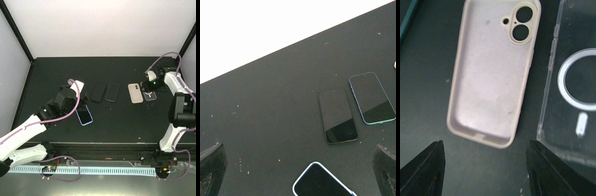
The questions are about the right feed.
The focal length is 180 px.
The left-right offset of the cream silicone case at (494, 68) with respect to the end effector is one centimetre to the right.
The gripper's remaining advance to be level with the cream silicone case at (494, 68) is ten centimetres.
The up/down offset of the cream silicone case at (494, 68) from the tool axis, in the tool frame, is one centimetre up.
